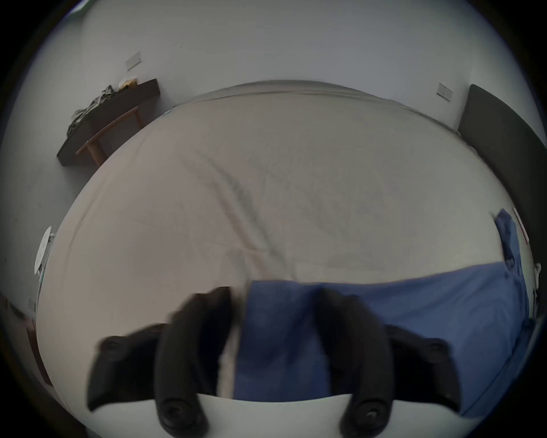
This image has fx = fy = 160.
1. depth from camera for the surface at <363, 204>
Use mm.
157
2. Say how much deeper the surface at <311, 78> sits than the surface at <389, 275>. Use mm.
574
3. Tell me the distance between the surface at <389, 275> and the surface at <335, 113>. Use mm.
412
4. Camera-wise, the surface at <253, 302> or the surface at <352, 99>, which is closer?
surface at <253, 302>
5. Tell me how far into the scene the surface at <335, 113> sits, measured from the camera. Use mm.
349
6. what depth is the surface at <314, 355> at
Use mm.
87
